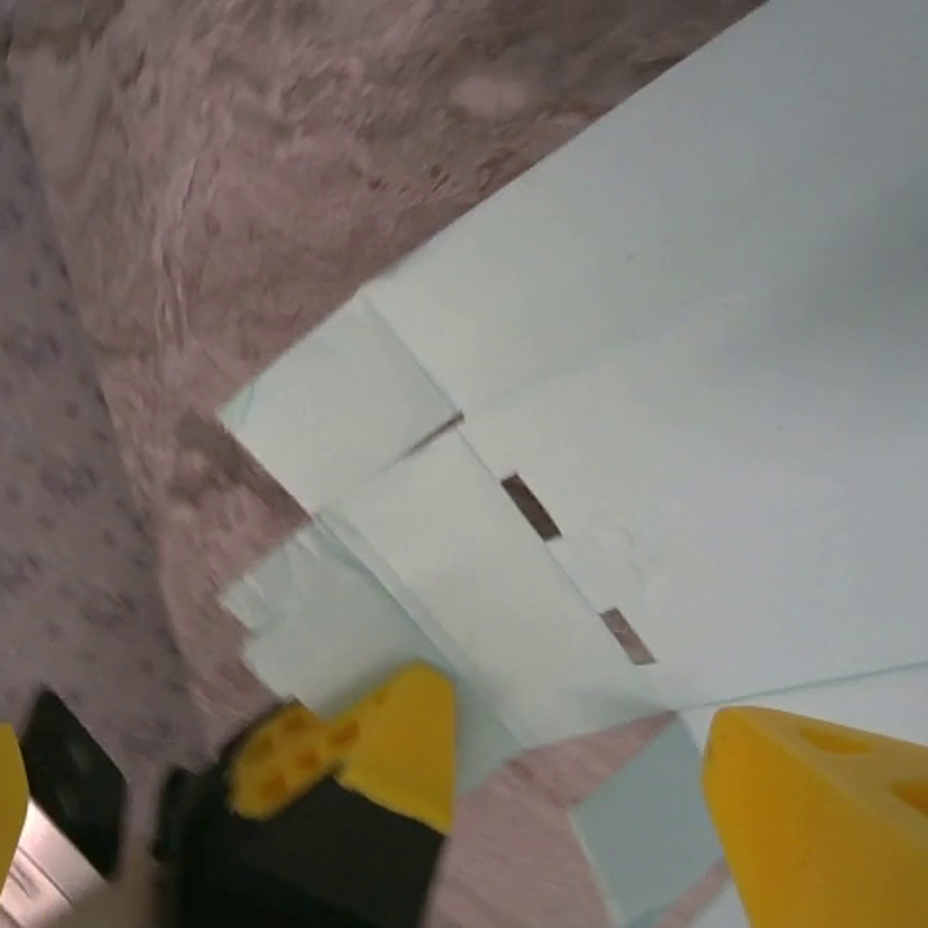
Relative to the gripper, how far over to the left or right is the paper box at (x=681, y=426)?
right by 6.4cm
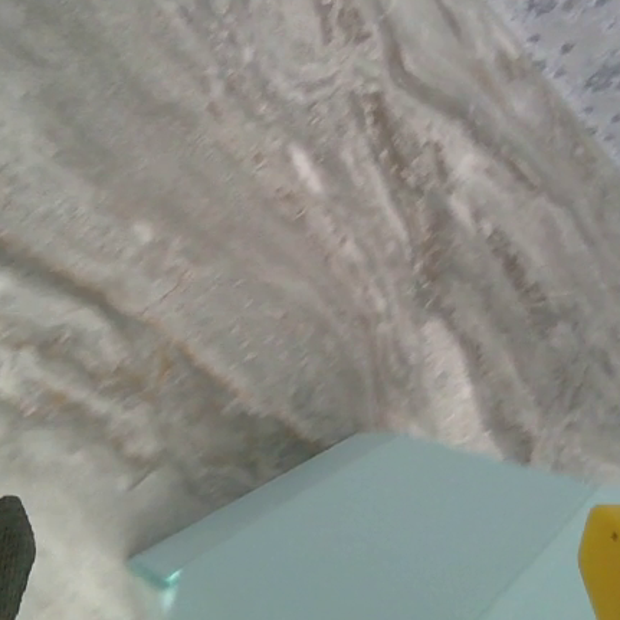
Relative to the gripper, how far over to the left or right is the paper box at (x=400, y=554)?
right by 3.7cm
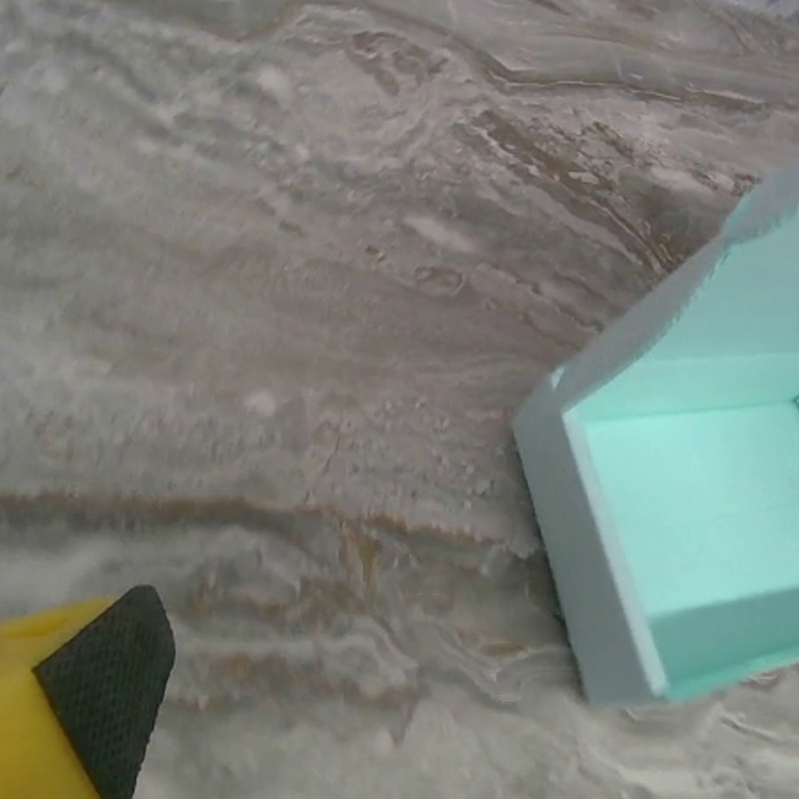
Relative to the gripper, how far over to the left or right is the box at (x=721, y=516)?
right by 8.7cm
